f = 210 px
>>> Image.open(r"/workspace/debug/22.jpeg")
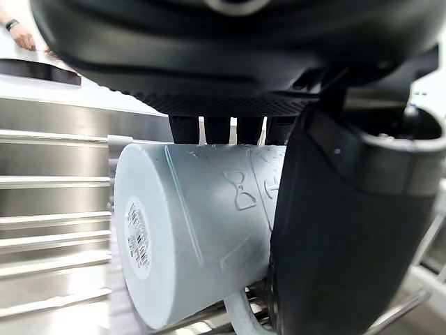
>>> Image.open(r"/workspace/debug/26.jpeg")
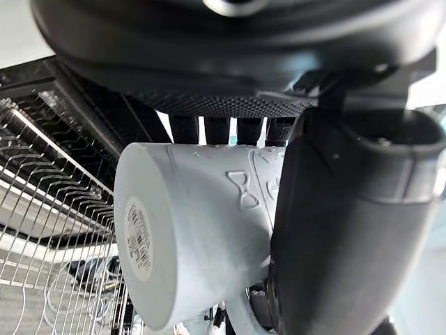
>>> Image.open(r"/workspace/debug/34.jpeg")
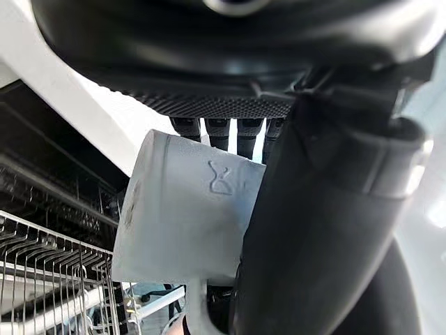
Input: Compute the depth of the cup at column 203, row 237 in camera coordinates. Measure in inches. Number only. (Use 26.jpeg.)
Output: 2.6
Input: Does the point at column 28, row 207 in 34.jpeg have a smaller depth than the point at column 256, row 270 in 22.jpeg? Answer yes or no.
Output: no
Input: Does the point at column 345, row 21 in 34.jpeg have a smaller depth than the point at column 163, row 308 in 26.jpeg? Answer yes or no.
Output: yes
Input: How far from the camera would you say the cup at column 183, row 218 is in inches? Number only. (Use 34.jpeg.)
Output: 3.0
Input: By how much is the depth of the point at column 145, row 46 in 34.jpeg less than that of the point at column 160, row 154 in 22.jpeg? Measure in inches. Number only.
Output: 1.1
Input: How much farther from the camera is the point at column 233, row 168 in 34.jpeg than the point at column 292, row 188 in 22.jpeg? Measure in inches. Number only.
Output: 0.8
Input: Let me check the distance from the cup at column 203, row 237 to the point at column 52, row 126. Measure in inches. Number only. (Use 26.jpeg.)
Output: 14.7
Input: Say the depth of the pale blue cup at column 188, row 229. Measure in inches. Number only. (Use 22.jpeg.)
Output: 2.6
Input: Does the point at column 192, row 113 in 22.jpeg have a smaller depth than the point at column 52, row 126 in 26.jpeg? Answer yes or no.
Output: yes
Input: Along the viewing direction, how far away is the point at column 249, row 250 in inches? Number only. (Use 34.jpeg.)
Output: 2.6
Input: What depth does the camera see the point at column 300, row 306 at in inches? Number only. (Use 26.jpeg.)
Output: 2.4
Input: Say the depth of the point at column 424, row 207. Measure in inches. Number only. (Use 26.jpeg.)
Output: 1.7
